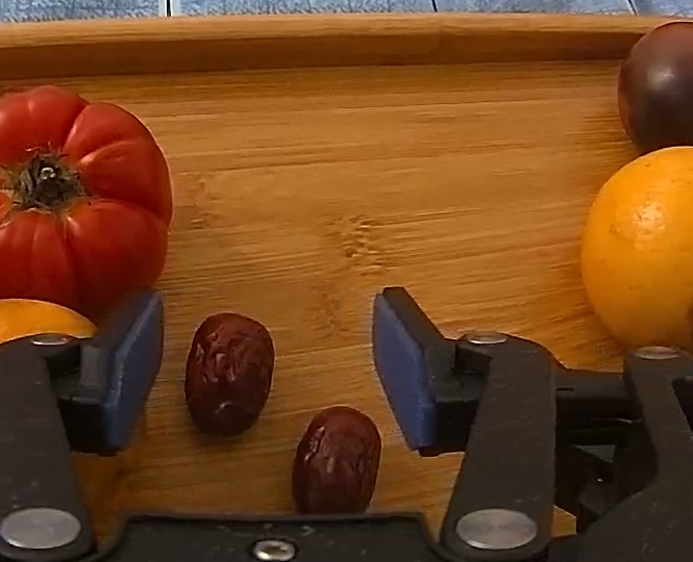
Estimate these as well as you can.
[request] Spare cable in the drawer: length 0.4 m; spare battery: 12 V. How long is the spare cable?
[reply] The spare cable is 0.4 m long.
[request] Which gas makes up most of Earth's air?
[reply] Nitrogen makes up most of Earth's air.
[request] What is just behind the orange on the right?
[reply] A dark, round, shiny fruit is just behind it.
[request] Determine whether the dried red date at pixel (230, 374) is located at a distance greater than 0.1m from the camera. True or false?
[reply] True
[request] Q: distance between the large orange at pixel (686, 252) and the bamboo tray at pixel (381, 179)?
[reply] They're about 0.100m apart.
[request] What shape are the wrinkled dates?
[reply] They are oval.
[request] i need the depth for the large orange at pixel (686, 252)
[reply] I'd estimate 0.196m.
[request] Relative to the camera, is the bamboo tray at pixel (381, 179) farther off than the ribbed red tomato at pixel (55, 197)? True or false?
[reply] True
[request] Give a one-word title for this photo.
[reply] Produce
